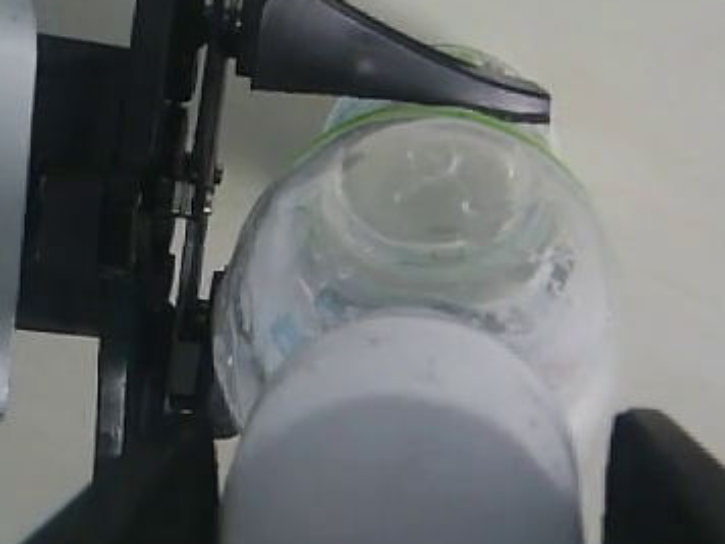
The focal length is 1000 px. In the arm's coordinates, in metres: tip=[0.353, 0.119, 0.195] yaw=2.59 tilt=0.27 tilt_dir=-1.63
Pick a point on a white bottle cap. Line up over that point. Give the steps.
White bottle cap: pixel (404, 522)
Going straight down, the gripper lands at: (417, 488)
Offset right in the image ≈ 0.000 m
Offset up in the image ≈ 0.002 m
Image right, in the arm's axes = (cos(yaw), sin(yaw)) = (cos(2.59), sin(2.59)) = (-0.852, 0.524)
Image up, in the arm's axes = (-sin(yaw), cos(yaw)) = (-0.524, -0.852)
Move = offset right × image right + offset up × image up = 0.000 × (-0.852, 0.524) + 0.002 × (-0.524, -0.852) = (-0.001, -0.002) m
Target = tip + move = (0.353, 0.119) + (-0.001, -0.002) = (0.352, 0.117) m
Distance to move = √((-0.001)² + (-0.002)²) = 0.002 m
Lined up to begin with (within 0.02 m)? 0.002 < 0.02, so yes
